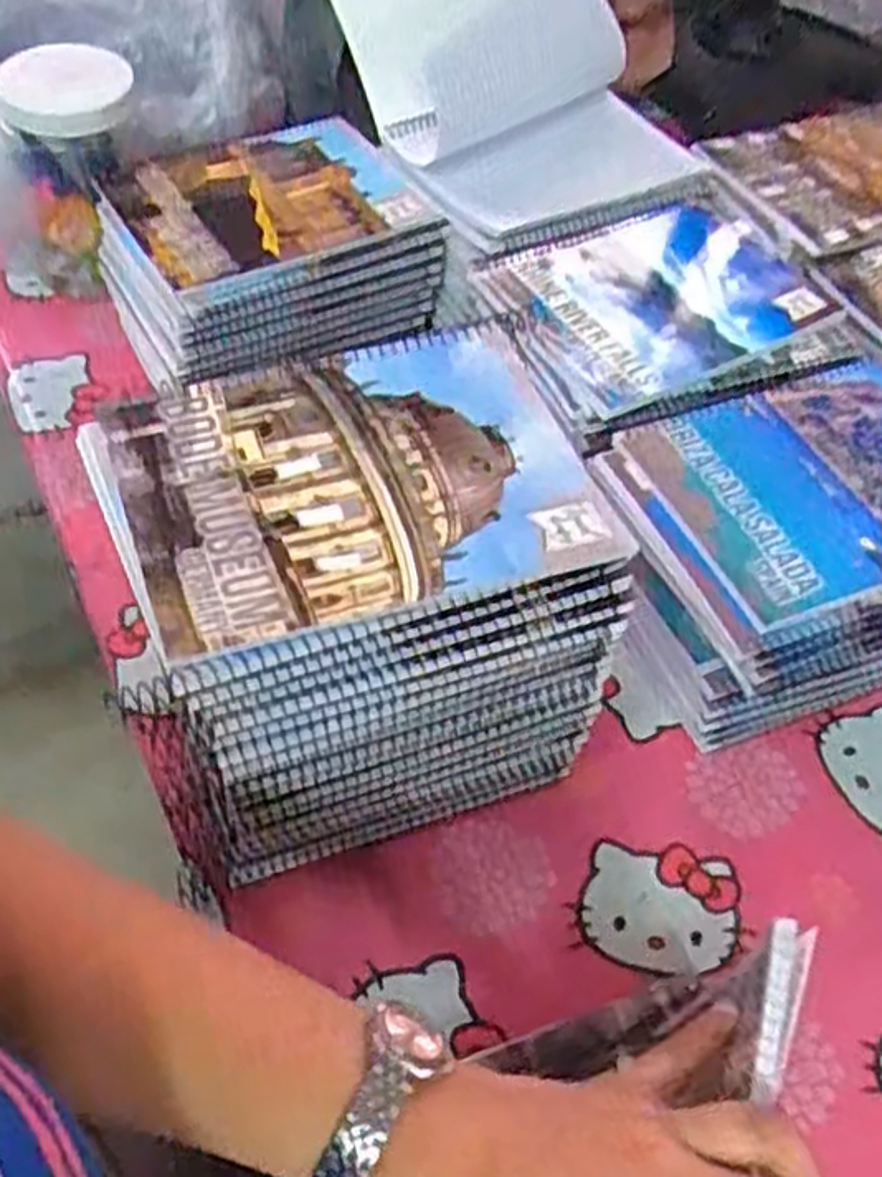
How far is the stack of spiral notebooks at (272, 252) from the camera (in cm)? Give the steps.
Edges: (107, 292), (446, 221)
Real span ≈ 25.4 cm
Span in the image = sqrt((446 - 107)^2 + (292 - 221)^2) = 346 px
Focal length ≈ 1050 px
Distance = focal length * real span / span in the image = 1050 * 25.4 / 346 = 77.1 cm
